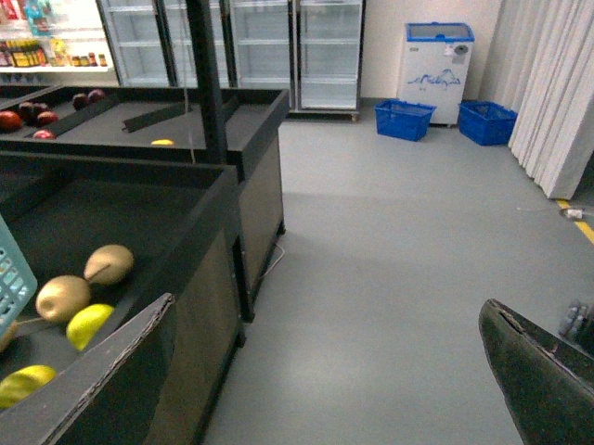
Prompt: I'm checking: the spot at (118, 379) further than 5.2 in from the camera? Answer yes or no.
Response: No

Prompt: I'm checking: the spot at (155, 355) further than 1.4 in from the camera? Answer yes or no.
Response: Yes

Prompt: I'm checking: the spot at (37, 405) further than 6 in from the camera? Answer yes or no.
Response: No

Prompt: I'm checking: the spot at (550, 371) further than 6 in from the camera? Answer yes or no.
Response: No

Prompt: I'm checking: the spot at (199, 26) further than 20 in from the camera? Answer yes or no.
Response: Yes

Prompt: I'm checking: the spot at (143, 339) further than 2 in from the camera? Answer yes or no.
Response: Yes

